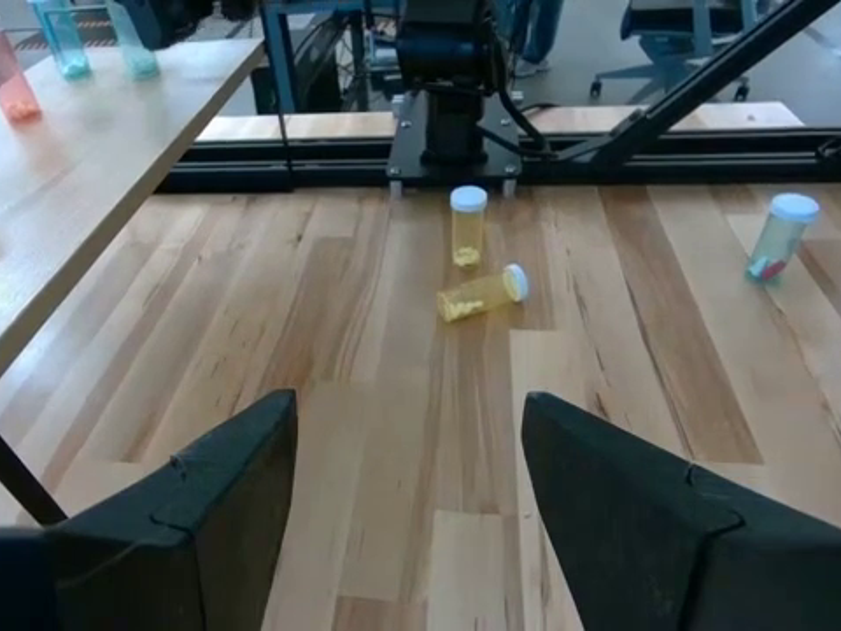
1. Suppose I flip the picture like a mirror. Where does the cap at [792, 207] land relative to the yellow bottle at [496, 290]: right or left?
left
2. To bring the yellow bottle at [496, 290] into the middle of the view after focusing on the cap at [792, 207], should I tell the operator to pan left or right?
left
